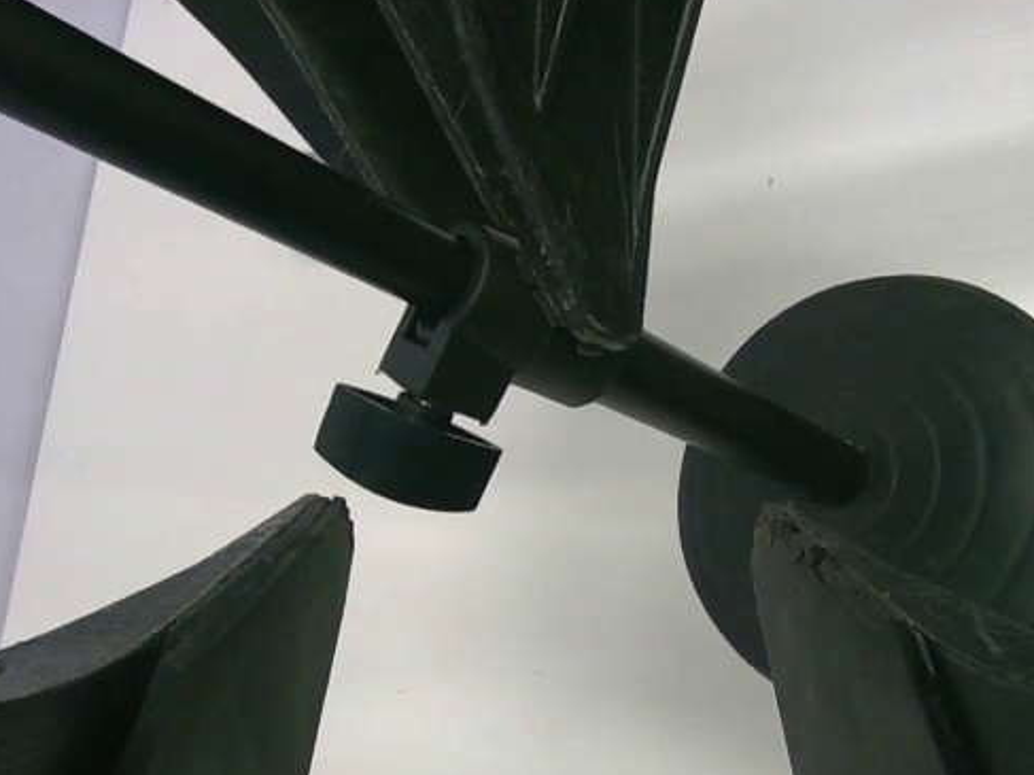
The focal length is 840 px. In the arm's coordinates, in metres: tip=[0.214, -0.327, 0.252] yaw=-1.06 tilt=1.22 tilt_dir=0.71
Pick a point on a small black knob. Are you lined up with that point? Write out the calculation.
Small black knob: pixel (400, 449)
Spot straight below the gripper: (550, 518)
Offset right in the image ≈ -0.007 m
Offset up in the image ≈ 0.006 m
Image right, in the arm's axes = (cos(yaw), sin(yaw)) = (cos(-1.06), sin(-1.06)) = (0.489, -0.872)
Image up, in the arm's axes = (-sin(yaw), cos(yaw)) = (0.872, 0.489)
Move = offset right · image right + offset up · image up = -0.007 · (0.489, -0.872) + 0.006 · (0.872, 0.489) = (0.002, 0.009) m
Target = tip + move = (0.214, -0.327) + (0.002, 0.009) = (0.216, -0.318) m
Distance to move = √(0.002² + 0.009²) = 0.009 m
Lined up (within 0.02 m)? 0.009 < 0.02, so yes
